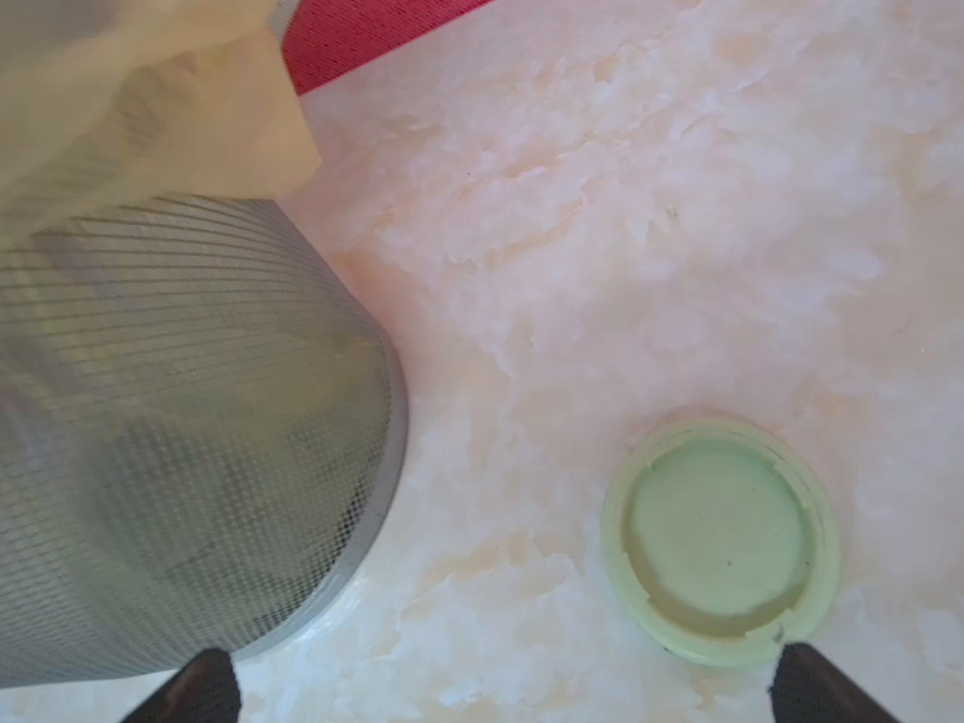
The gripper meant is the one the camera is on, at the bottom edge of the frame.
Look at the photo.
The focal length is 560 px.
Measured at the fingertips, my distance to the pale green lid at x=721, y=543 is 0.14 m.
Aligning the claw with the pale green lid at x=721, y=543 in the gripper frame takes 0.08 m right and 0.06 m down.
